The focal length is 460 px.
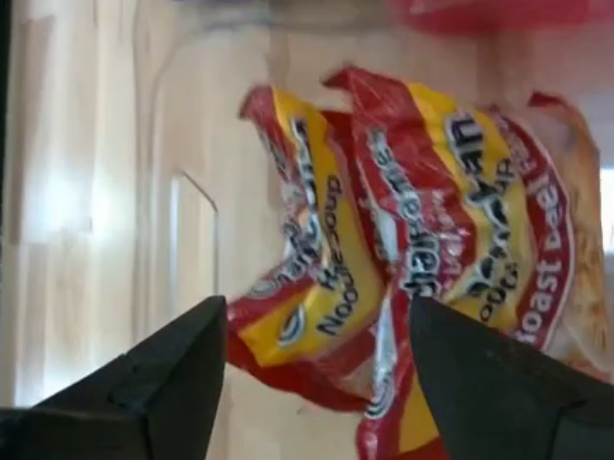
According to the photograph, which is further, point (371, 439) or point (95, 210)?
point (95, 210)

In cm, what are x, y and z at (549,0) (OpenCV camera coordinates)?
(10.1, -9.6, 19.7)

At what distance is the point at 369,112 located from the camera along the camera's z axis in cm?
13.8

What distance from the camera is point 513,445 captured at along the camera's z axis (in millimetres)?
69

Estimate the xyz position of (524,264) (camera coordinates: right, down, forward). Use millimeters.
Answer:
(66, 11, 142)

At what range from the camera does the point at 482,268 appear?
5.22 inches

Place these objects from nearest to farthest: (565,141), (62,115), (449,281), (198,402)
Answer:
(198,402) → (449,281) → (565,141) → (62,115)

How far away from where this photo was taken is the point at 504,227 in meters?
0.136

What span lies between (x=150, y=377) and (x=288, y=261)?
0.353 feet

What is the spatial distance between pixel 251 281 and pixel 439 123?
15.2 centimetres

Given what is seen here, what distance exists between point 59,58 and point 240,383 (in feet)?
0.862

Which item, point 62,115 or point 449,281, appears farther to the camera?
point 62,115

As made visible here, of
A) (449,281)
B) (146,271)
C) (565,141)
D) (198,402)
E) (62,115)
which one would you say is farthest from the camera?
(62,115)

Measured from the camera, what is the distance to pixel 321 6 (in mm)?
247

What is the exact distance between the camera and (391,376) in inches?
5.35

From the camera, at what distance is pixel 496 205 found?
0.135 meters

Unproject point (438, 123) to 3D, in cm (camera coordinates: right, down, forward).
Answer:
(3.7, -3.0, 13.3)

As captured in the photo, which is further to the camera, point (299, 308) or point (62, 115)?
point (62, 115)

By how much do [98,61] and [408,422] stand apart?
11.81 inches

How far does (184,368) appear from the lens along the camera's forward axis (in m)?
0.072

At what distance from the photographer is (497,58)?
0.699 feet

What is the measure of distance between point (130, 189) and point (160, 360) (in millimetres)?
242

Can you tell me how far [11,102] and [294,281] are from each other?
1.001ft
